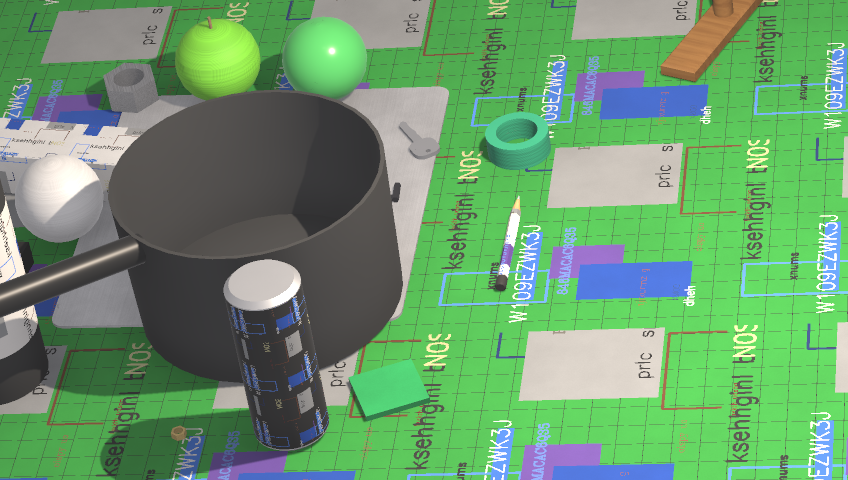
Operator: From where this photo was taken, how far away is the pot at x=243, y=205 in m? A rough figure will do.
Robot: About 2.6 m from the camera.
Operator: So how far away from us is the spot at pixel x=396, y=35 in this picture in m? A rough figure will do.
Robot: 2.7 m or so.
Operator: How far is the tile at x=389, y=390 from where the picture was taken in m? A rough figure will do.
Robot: Estimated at 2.4 m.
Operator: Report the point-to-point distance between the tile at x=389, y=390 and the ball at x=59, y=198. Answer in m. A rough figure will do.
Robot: My estimate is 0.3 m.
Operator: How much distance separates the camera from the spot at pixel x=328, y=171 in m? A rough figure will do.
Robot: Roughly 2.5 m from the viewpoint.
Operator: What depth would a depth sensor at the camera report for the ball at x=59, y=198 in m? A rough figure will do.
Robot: Estimated at 2.5 m.
